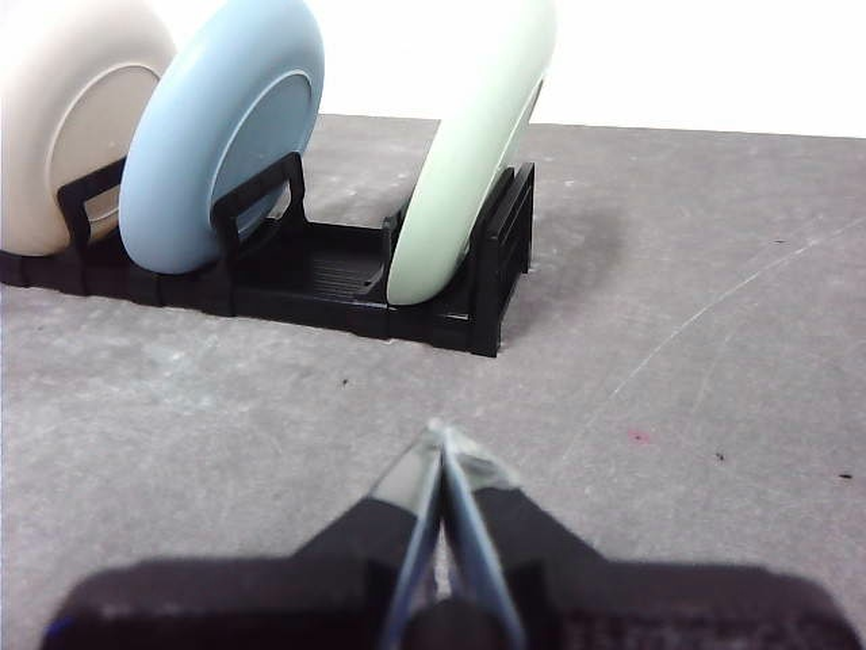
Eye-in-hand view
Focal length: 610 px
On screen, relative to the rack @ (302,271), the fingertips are lower.
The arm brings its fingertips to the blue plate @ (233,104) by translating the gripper 4 inches left, 2 inches up and 9 inches forward.
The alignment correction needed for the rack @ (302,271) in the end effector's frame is 4 inches left and 2 inches down.
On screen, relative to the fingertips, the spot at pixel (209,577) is lower.
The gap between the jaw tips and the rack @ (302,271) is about 13 inches.
